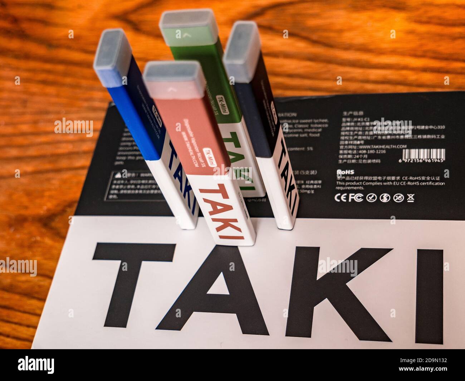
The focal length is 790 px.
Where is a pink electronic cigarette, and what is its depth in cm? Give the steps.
Pixel: (199, 147)
Opposite edges: (164, 60), (240, 245)
Span in pixels = √((240 − 164)² + (245 − 60)²) = 200 px
Real span ≈ 8.1 cm
Depth = focal length × real span ÷ span in pixels = 790 × 8.1 ÷ 200 = 32.0 cm
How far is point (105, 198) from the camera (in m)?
0.41
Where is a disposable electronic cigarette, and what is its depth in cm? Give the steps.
Pixel: (262, 120)
Opposite edges: (235, 23), (290, 229)
Span in pixels = √((290 − 235)² + (229 − 23)²) = 213 px
Real span ≈ 8.7 cm
Depth = focal length × real span ÷ span in pixels = 790 × 8.7 ÷ 213 = 32.3 cm
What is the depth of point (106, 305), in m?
0.37
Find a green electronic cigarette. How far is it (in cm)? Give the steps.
Pixel: (219, 88)
Opposite edges: (181, 10), (260, 196)
Span in pixels = √((260 − 181)² + (196 − 10)²) = 202 px
Real span ≈ 8.4 cm
Depth = focal length × real span ÷ span in pixels = 790 × 8.4 ÷ 202 = 32.9 cm
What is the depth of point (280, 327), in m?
0.35
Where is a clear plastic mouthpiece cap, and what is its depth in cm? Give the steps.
Pixel: (175, 80)
Opposite edges: (143, 77), (206, 83)
Span in pixels = √((206 − 143)² + (83 − 77)²) = 63 px
Real span ≈ 2.3 cm
Depth = focal length × real span ÷ span in pixels = 790 × 2.3 ÷ 63 = 28.8 cm
